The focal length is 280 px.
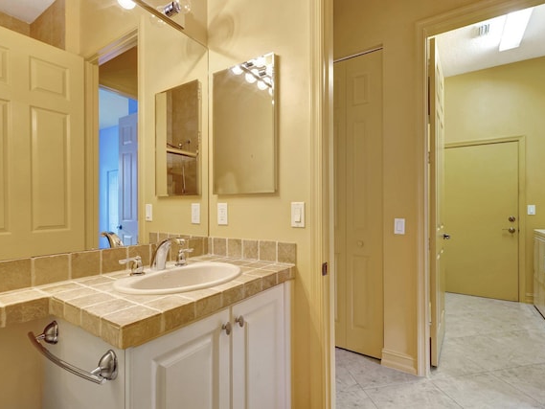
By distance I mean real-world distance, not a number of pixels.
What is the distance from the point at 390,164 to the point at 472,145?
8.19 ft

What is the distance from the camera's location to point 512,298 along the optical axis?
133 inches

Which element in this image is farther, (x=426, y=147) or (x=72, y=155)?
(x=426, y=147)

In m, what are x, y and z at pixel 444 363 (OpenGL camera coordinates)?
(1.30, -1.20, -2.05)

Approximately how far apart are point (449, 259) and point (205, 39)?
3.98 metres

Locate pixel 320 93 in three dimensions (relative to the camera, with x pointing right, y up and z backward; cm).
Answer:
(22, 50, -125)

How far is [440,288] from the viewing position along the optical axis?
2.18m

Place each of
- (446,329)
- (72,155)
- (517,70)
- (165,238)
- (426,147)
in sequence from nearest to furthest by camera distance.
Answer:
(72,155)
(165,238)
(426,147)
(446,329)
(517,70)

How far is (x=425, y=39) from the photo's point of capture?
1.86 m

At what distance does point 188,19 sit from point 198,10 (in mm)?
111

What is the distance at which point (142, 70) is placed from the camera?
1.42m

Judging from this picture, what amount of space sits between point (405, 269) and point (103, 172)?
1.92 metres

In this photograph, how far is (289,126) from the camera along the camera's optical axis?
1.34m

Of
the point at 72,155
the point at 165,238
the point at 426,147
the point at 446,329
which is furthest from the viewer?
the point at 446,329

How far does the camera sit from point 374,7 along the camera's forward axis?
2057mm

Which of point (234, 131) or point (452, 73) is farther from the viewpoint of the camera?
point (452, 73)

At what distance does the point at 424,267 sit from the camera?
6.02ft

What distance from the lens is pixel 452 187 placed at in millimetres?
3781

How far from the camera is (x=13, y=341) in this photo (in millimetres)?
951

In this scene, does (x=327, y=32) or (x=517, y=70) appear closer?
(x=327, y=32)

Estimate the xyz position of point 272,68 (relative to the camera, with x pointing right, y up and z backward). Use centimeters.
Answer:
(0, 67, -136)

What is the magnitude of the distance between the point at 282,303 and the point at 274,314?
7cm

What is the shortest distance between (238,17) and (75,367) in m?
1.71
